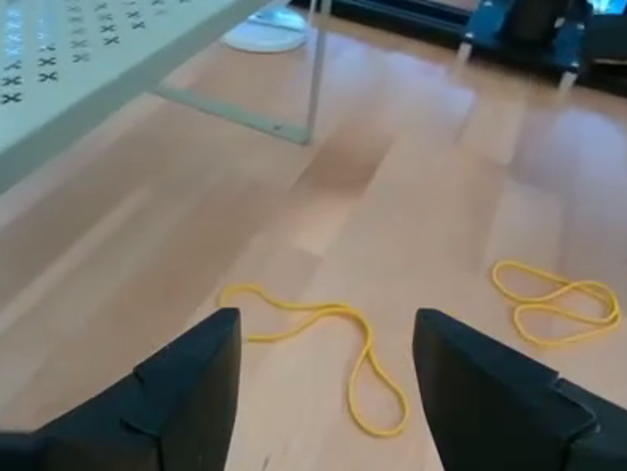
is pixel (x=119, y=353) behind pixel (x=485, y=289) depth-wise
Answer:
no
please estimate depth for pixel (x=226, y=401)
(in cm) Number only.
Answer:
8.8
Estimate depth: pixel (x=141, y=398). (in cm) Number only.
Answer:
6.5
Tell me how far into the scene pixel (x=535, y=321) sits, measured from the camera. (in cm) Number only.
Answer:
31.8
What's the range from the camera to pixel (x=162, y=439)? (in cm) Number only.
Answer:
5.7
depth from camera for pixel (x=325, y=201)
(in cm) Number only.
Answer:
37.3
